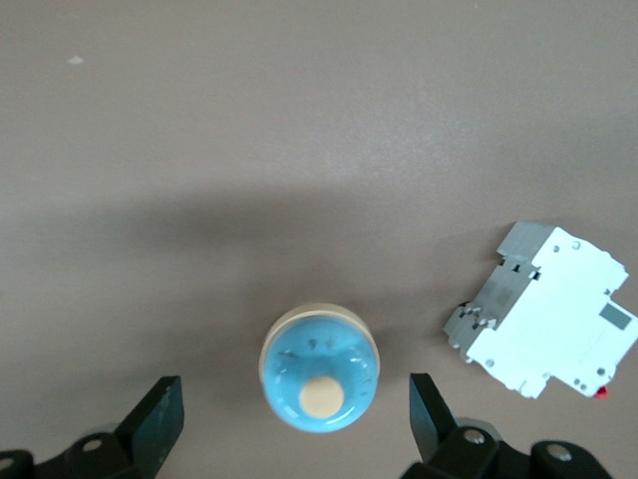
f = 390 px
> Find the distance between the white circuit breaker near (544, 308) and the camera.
17.8cm
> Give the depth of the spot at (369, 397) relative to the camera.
18.7cm
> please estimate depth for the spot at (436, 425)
11.4cm
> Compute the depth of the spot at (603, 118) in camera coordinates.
19.9cm
